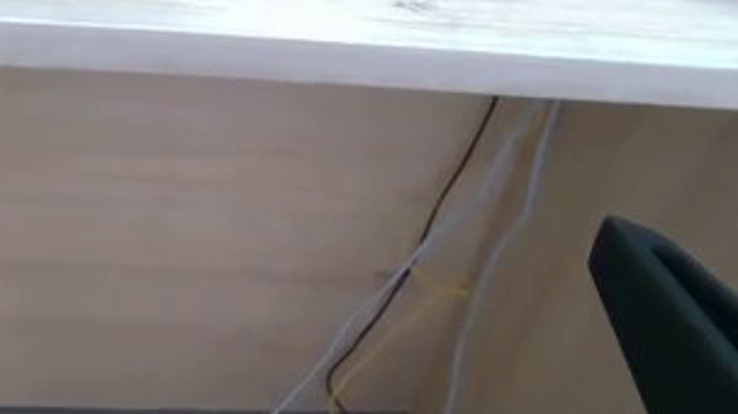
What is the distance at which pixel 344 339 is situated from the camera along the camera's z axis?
1.125 m

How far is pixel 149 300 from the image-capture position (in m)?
1.019

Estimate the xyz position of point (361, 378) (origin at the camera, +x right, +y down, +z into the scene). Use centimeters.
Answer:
(-1.5, 25.3, 118.5)

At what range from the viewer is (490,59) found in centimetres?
33.7

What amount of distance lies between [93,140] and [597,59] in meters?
0.623

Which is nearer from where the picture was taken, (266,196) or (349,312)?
(266,196)

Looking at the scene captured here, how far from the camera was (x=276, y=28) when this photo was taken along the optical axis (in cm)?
31.8

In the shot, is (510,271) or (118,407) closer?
(510,271)

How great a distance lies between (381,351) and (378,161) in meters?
0.342

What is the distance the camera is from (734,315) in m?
0.118

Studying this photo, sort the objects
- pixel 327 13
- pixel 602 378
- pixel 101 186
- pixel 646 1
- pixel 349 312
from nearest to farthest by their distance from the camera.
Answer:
pixel 327 13 → pixel 646 1 → pixel 602 378 → pixel 101 186 → pixel 349 312

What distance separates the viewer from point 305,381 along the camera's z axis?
1.174 m

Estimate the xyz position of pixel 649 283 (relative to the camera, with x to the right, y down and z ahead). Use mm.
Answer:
(39, 12, 125)

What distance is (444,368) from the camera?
1121 mm

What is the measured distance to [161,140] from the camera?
854mm

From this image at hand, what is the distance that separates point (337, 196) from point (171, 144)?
0.201m

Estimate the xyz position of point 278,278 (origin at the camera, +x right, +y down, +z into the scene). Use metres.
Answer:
(-0.118, 0.093, 1.024)

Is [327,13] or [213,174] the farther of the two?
[213,174]

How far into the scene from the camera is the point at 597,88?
358 millimetres

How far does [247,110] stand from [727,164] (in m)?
0.440

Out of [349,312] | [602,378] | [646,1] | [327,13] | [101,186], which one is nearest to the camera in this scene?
[327,13]

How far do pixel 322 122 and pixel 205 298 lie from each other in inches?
12.00

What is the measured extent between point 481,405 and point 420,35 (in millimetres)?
751
